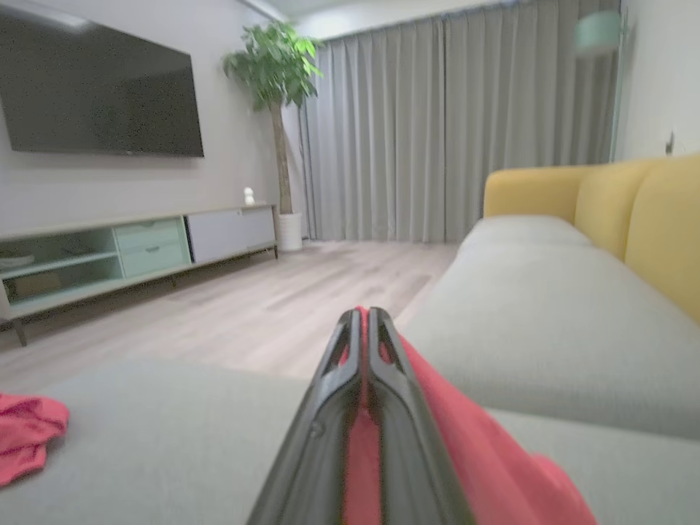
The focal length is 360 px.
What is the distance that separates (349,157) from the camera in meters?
3.87

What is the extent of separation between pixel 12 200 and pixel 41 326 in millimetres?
642

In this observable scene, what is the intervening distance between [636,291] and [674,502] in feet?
2.23

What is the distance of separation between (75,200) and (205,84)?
138.3cm

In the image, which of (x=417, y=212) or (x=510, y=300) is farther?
(x=417, y=212)

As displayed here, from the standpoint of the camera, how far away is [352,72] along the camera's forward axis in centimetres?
369.3

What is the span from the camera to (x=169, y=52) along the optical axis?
2500 mm

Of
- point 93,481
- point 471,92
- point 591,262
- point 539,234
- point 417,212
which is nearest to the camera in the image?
point 93,481

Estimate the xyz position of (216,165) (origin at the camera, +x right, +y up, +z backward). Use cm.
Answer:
(-107.4, 77.6, -299.5)

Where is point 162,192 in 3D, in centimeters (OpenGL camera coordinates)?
(-130.1, 48.6, -256.7)

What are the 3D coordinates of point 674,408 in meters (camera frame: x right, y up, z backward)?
(0.404, -0.180, -0.409)

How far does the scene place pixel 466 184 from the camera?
343.7cm

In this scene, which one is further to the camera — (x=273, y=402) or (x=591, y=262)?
(x=591, y=262)

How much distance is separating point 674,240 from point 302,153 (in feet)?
12.02

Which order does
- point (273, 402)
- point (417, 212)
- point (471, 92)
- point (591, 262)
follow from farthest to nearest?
point (417, 212), point (471, 92), point (591, 262), point (273, 402)

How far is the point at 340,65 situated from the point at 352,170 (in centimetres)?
101.2

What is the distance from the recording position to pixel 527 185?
244.5 centimetres

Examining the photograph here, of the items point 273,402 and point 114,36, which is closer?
point 273,402

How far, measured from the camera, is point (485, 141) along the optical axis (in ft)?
10.83

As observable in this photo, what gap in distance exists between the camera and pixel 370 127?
372.3 centimetres

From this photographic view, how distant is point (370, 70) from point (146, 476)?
3.92m

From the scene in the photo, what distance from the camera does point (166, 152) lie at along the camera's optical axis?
249.2 centimetres

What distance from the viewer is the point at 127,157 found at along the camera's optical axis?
233.3 centimetres
